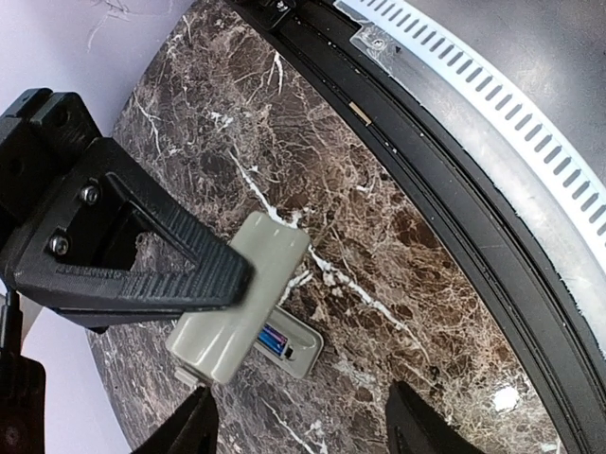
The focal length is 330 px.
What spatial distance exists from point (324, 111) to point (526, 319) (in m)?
0.248

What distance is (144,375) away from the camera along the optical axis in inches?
17.98

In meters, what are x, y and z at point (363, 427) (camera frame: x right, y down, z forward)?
(0.062, 0.180, 0.253)

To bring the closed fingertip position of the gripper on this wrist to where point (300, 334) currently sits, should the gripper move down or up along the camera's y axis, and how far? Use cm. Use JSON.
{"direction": "down", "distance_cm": 4.0}

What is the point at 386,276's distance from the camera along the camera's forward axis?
253 millimetres

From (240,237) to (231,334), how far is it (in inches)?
1.25

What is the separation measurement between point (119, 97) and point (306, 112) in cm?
51.5

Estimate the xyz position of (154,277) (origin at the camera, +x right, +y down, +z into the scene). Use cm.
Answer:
(-4.2, 1.5, 9.0)

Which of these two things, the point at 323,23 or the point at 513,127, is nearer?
the point at 513,127

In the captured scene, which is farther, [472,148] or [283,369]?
[283,369]

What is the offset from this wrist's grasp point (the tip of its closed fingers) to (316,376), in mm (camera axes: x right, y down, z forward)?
(18, 86, 191)

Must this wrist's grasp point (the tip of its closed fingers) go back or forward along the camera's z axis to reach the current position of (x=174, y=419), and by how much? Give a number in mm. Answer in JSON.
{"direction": "back", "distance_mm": 26}

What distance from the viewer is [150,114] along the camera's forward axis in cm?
47.4

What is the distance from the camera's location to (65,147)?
9.4 centimetres

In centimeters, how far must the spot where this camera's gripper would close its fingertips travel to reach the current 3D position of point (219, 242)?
5.6

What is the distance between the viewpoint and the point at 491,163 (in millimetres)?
205

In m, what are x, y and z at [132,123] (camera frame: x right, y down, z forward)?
(-0.291, -0.187, 0.510)

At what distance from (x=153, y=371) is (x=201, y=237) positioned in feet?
1.477

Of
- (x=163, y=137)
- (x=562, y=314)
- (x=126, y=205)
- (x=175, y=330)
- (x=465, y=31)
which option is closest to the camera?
(x=175, y=330)

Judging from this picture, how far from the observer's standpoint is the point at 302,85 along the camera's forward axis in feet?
1.006

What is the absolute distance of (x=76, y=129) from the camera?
3.81 inches

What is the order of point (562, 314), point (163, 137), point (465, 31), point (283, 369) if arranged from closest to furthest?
point (562, 314) → point (465, 31) → point (283, 369) → point (163, 137)

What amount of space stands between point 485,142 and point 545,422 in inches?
8.79

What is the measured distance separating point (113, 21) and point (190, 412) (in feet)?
2.146

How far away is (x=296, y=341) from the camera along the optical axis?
0.273 metres

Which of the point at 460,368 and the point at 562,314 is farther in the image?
the point at 460,368

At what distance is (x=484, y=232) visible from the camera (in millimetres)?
210
